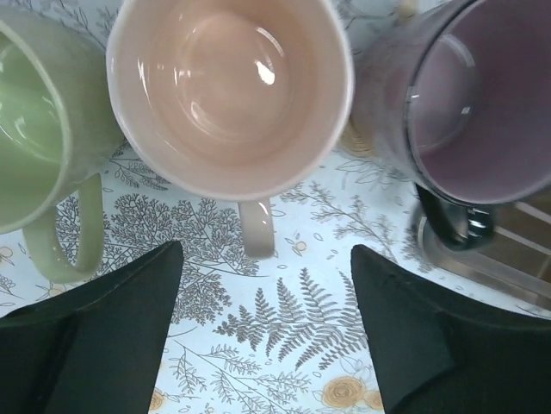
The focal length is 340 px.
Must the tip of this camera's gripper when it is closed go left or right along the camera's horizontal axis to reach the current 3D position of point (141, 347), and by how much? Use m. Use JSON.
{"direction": "left", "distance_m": 0.039}

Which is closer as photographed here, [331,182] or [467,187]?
[467,187]

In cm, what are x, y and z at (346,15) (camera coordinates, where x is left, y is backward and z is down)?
(-4.5, -19.4, -11.3)

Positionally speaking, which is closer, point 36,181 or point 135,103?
point 135,103

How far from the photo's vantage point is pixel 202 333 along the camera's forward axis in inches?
10.60

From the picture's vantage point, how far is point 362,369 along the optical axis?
29.9 cm

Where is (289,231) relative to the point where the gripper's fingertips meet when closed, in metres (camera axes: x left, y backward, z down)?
(-0.016, -0.093, -0.003)

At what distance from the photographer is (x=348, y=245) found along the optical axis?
251mm

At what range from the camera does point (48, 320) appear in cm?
6.5

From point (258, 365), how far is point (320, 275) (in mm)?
99

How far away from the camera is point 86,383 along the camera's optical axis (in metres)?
0.075

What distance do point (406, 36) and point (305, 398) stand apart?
0.297 metres

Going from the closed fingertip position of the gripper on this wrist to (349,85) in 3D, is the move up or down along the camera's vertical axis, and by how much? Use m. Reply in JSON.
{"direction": "up", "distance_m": 0.064}

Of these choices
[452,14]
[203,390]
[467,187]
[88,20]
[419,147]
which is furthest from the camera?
[203,390]

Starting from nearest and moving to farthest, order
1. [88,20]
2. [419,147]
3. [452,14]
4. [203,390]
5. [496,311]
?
[496,311] < [452,14] < [88,20] < [419,147] < [203,390]

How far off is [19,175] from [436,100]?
25.5cm

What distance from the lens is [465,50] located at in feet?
0.639

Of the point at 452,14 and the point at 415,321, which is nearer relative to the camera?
the point at 415,321

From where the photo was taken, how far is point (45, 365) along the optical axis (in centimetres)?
6.1

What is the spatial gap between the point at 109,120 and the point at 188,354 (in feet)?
0.646

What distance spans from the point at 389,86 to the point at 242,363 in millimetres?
241

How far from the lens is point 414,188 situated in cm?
23.8

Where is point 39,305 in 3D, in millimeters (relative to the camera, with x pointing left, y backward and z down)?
(54, -78, 22)

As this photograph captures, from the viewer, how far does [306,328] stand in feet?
0.906

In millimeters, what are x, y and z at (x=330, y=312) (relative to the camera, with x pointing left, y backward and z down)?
(-50, -272, 83)

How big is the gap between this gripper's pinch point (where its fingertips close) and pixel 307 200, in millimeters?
93

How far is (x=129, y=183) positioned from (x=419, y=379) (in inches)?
7.74
